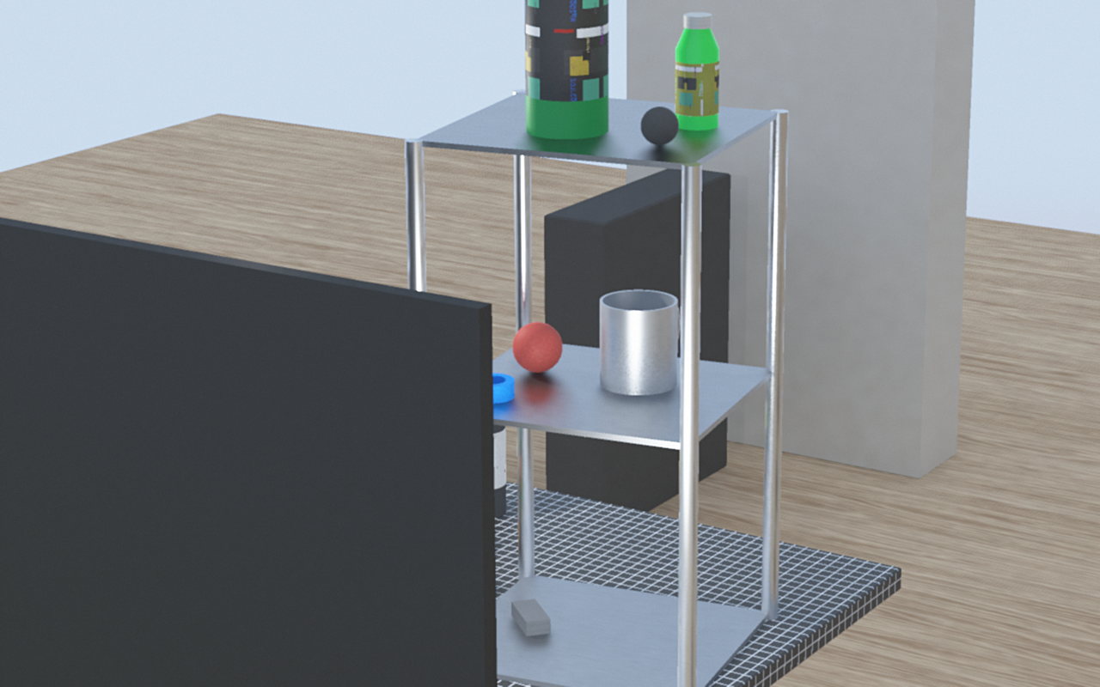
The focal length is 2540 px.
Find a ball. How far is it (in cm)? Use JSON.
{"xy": [659, 125], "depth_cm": 260.2}
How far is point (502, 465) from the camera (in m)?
3.26
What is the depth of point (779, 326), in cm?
284.8
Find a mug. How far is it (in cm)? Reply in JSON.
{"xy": [638, 342], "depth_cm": 276.7}
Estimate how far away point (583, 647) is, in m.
2.87
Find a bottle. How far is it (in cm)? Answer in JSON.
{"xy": [697, 74], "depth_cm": 267.6}
